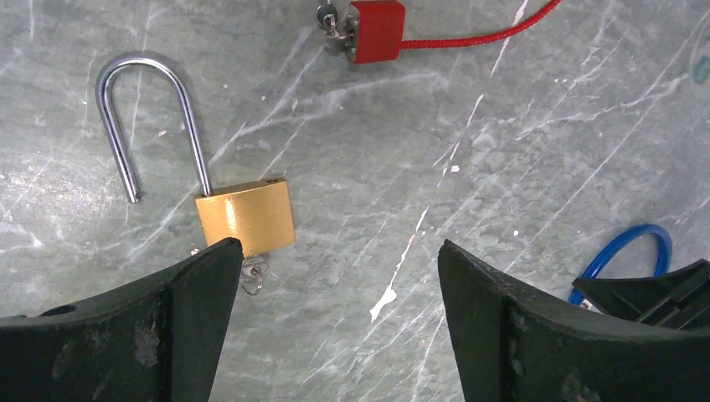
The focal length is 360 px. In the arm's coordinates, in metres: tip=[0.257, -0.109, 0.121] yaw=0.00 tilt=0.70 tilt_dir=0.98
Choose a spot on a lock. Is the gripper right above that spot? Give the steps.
Lock: at (243, 209)
Where the gripper would land: (280, 185)
Error right in the image ≈ -0.025 m
Error up in the image ≈ -0.013 m
Image right, in the arm's axes = (cos(yaw), sin(yaw)) = (cos(0.00), sin(0.00)) = (1.000, 0.000)
Image up, in the arm's axes = (-sin(yaw), cos(yaw)) = (0.000, 1.000)
Move = error right × image right + error up × image up = -0.025 × (1.000, 0.000) + (-0.013) × (0.000, 1.000) = (-0.025, -0.013) m
Target = tip + move = (0.257, -0.109) + (-0.025, -0.013) = (0.232, -0.122) m
Distance to move = √((-0.025)² + (-0.013)²) = 0.028 m
Lined up (within 0.02 m)? 0.028 ≥ 0.02, so no
